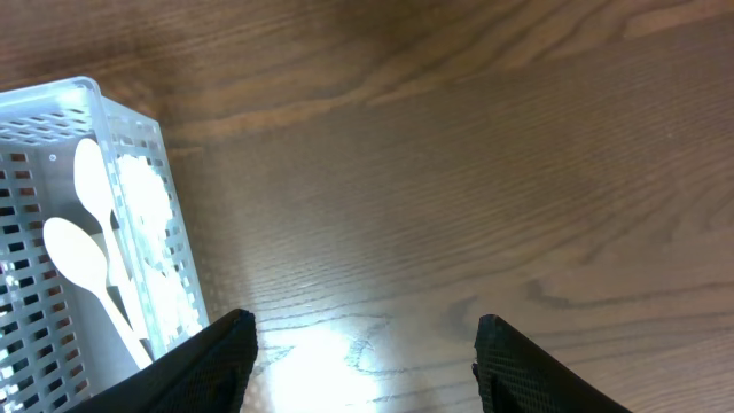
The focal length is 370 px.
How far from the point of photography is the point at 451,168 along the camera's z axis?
315 mm

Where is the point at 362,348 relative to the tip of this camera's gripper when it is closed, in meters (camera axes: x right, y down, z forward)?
(0.000, 0.090, 0.228)

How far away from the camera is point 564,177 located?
0.318 metres

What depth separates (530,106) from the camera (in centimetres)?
31.3

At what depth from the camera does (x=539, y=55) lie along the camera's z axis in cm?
31.1

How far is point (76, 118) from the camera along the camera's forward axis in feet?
0.842

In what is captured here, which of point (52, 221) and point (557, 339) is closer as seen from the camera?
point (52, 221)

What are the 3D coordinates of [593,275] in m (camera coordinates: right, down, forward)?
(0.202, 0.062, 0.325)

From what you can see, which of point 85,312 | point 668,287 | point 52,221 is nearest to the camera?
point 52,221

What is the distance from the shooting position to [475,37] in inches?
12.12

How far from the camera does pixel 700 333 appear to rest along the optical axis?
33.1 cm

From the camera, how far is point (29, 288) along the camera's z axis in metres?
0.273

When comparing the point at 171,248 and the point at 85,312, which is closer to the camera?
the point at 171,248

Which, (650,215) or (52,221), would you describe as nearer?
(52,221)

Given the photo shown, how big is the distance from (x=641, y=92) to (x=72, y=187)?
0.484 meters

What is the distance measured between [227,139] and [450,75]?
0.630 feet

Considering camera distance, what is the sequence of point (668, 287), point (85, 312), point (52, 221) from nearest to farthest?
point (52, 221) < point (85, 312) < point (668, 287)

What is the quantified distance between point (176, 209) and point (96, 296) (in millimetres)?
100

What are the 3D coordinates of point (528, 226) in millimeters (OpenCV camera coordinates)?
(142, 19, 320)

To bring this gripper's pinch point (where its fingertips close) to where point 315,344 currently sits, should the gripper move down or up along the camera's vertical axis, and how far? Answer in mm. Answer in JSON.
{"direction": "down", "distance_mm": 86}

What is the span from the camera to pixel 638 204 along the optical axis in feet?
1.055

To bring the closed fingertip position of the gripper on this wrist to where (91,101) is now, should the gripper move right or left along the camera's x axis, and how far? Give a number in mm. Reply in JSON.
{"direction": "left", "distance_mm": 158}

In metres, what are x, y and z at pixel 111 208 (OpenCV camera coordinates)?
(-0.204, 0.003, 0.299)

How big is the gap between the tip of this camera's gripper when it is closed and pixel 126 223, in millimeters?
187

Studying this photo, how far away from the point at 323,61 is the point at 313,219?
0.131m

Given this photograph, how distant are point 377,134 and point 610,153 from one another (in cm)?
20.1

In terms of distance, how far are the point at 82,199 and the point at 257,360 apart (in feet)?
0.642
